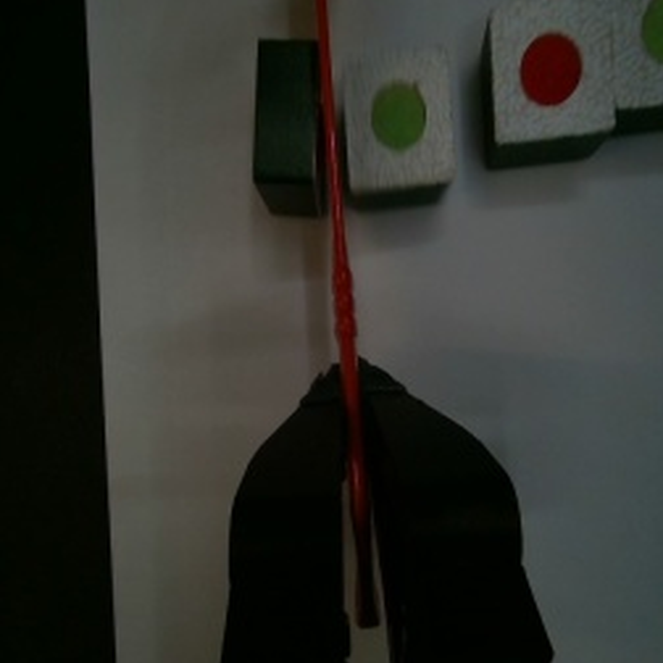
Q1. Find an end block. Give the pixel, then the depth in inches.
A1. (293, 114), 5.8 in

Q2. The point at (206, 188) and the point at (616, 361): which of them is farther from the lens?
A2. The point at (206, 188).

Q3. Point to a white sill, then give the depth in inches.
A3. I can't tell, because I don't see any white sill.

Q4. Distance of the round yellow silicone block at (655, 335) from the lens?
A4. I can't answer that: there isn't a round yellow silicone block in the photo.

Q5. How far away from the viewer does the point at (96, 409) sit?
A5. 7.5 in.

